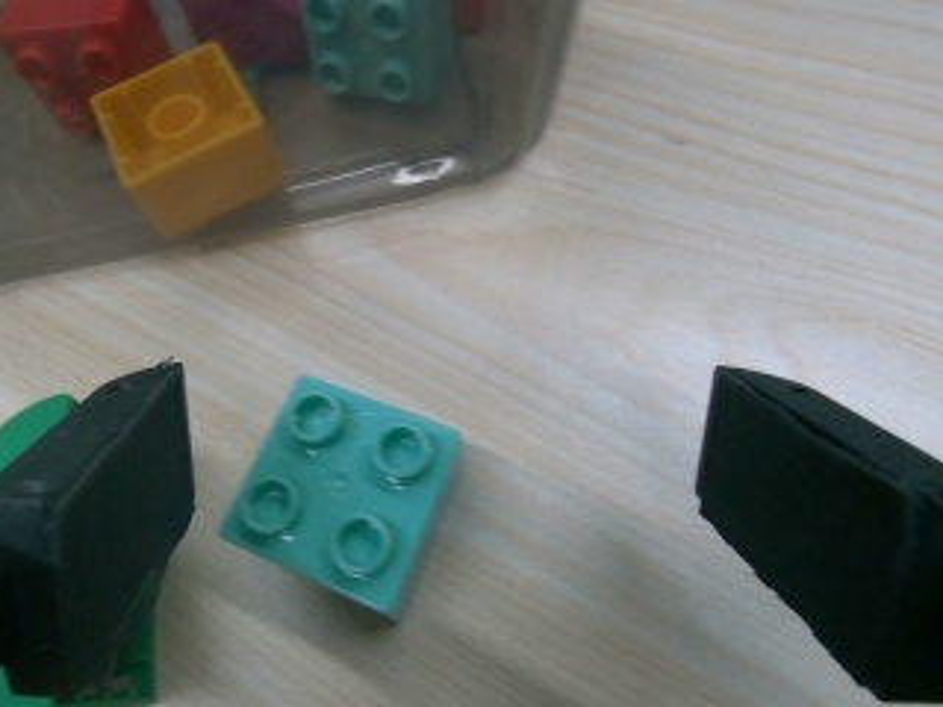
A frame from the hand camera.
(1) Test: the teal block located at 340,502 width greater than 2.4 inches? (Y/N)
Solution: N
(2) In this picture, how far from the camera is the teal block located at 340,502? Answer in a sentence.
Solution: The z-distance from the camera to the teal block located at 340,502 is 4 inches.
